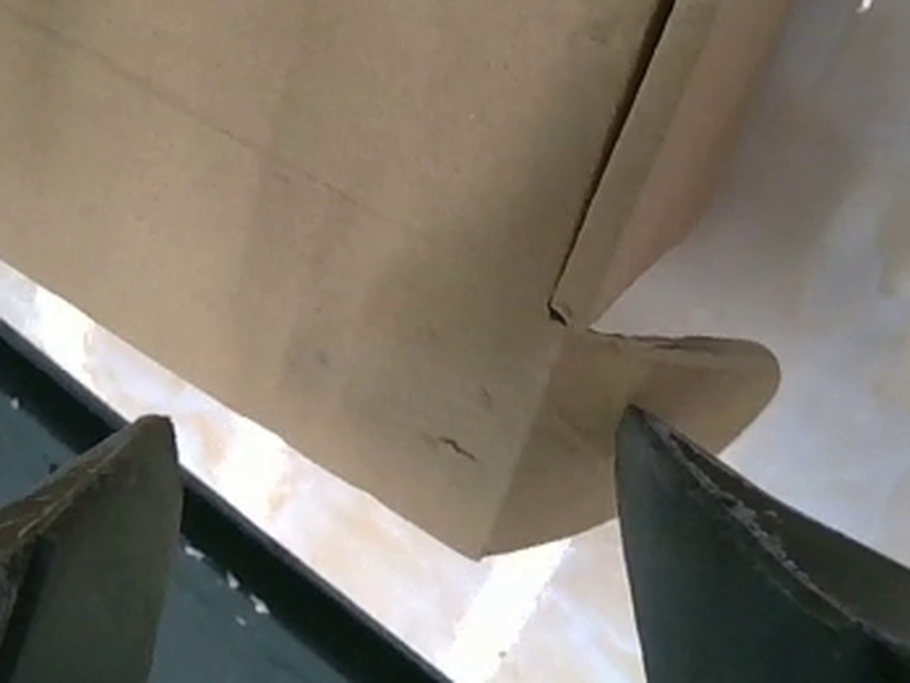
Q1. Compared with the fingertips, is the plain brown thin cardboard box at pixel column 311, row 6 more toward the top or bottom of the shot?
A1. top

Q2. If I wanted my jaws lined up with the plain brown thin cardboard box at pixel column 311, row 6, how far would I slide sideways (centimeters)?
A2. 1.1 cm left

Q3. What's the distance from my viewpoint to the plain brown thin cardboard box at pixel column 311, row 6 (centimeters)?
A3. around 13.8 cm

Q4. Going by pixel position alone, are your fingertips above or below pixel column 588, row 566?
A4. above

